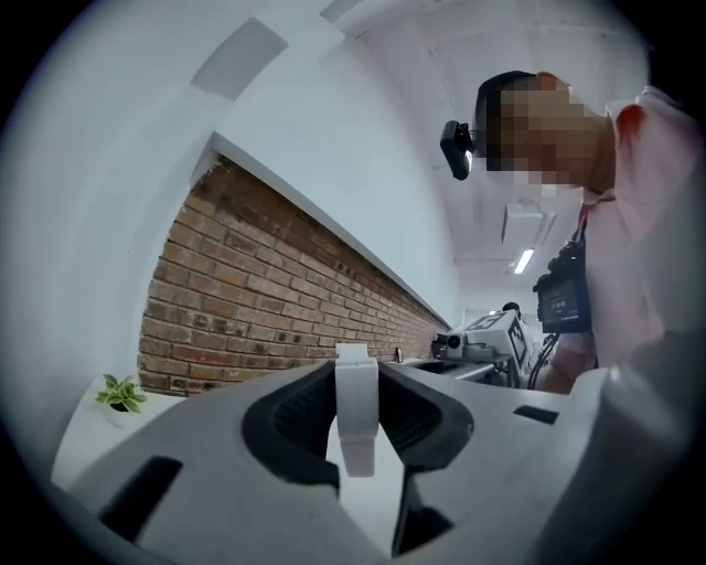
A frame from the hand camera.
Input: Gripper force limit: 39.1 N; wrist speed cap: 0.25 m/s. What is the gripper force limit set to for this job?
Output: 39.1 N
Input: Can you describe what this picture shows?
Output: A wide fisheye view shows a gripper holding a pale block-like object, with a person in a light pink shirt leaning in on the right, a partly brick wall and a small potted plant on the left.
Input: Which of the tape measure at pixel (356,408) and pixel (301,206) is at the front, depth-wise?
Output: the tape measure at pixel (356,408)
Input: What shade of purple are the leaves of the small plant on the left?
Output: The plant's leaves are not purple; they are green.
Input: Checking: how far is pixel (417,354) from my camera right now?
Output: 2.15 metres
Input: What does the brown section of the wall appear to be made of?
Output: Bricks
